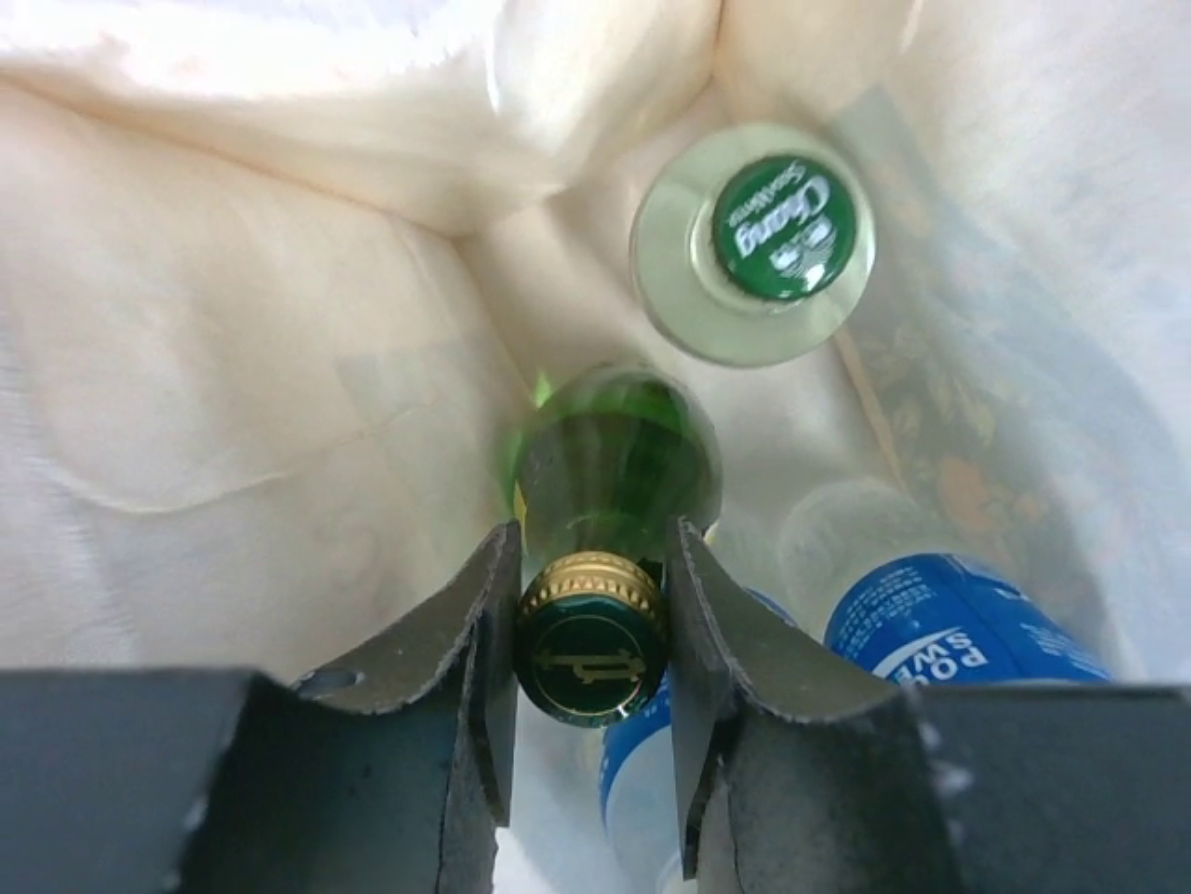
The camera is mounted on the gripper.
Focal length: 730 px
Input: Scanning the photo from top to bottom, which of the green cap at (784, 218) or the green bottle at (618, 455) would you reach last?
Output: the green bottle
Input: In OpenGL-style texture coordinates with v = 0 at the bottom of the image, which has the greater v, the green cap at (784, 218) or the green bottle at (618, 455)?
Output: the green cap
